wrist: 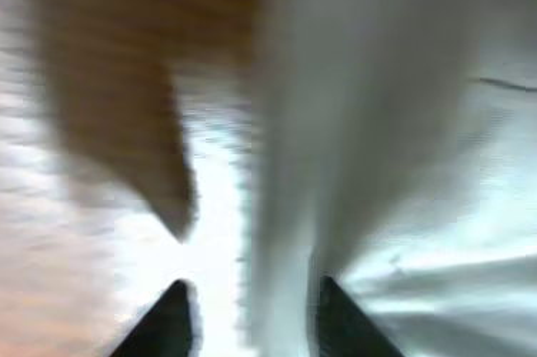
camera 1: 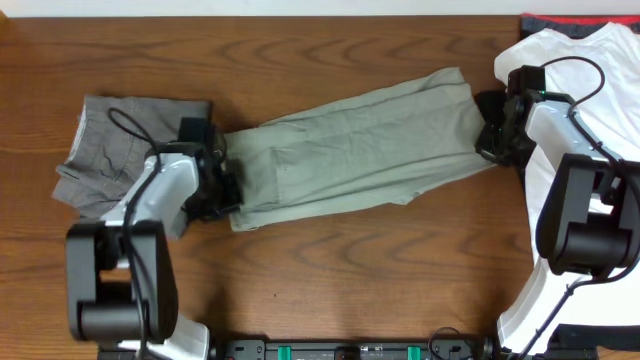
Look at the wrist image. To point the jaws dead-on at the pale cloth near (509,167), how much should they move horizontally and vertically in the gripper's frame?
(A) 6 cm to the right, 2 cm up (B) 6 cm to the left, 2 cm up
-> (A)
